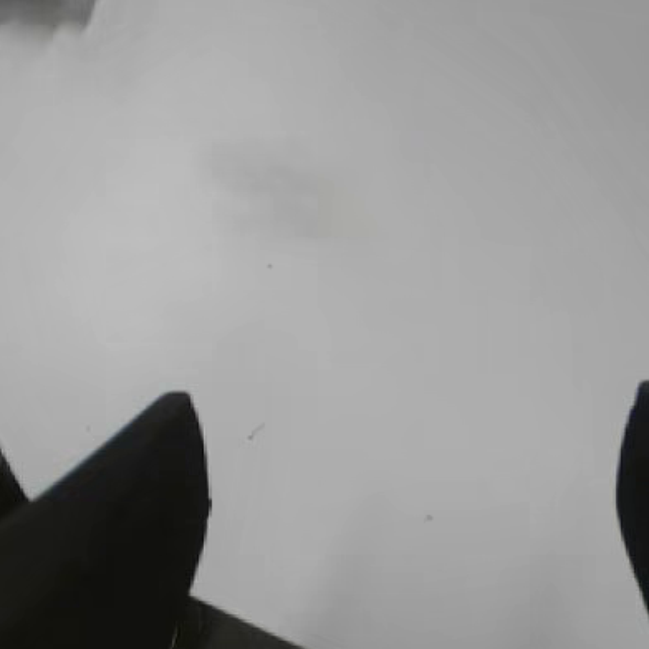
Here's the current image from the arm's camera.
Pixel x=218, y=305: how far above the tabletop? It's 0 millimeters up.
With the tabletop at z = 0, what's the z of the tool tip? The tips are 174 millimeters up.
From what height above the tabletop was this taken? The camera is at 296 millimeters.
